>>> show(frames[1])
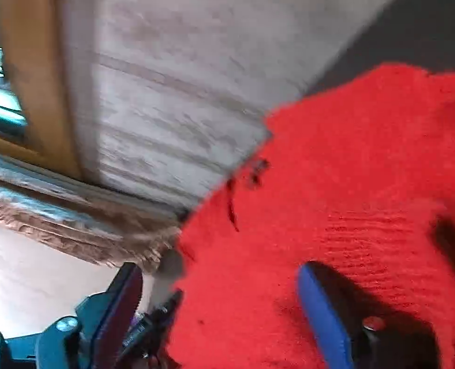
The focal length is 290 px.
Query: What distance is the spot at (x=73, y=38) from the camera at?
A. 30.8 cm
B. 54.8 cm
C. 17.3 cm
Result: A.
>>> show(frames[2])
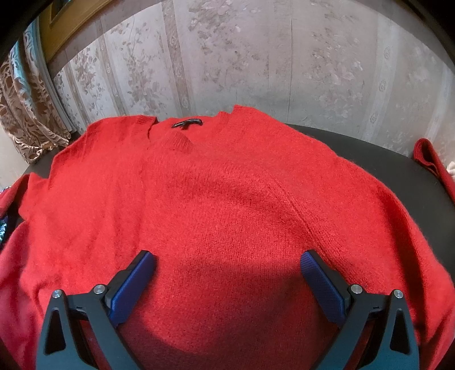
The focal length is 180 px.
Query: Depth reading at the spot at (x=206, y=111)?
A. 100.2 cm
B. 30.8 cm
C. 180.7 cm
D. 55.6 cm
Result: B.
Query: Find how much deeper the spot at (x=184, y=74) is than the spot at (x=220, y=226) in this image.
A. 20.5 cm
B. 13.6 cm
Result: B.
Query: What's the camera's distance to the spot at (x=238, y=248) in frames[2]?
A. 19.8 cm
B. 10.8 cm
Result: B.
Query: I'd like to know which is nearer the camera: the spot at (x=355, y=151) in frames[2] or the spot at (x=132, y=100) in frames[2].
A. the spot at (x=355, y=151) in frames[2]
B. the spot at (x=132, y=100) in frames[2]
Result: A.
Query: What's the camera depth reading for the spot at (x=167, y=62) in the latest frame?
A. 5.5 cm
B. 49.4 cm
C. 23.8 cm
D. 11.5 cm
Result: C.
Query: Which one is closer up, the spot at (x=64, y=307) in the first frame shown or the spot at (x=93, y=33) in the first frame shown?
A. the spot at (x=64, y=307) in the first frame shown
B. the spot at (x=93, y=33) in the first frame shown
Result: B.
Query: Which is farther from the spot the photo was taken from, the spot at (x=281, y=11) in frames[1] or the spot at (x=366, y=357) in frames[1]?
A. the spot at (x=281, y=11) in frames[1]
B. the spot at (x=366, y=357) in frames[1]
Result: A.
